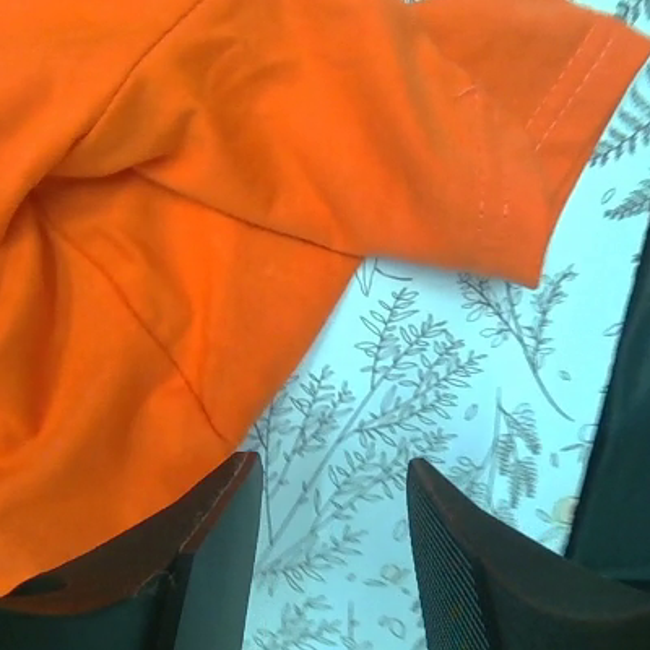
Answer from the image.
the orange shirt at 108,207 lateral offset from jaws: 0.059 m to the left
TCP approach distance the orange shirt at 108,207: 0.062 m
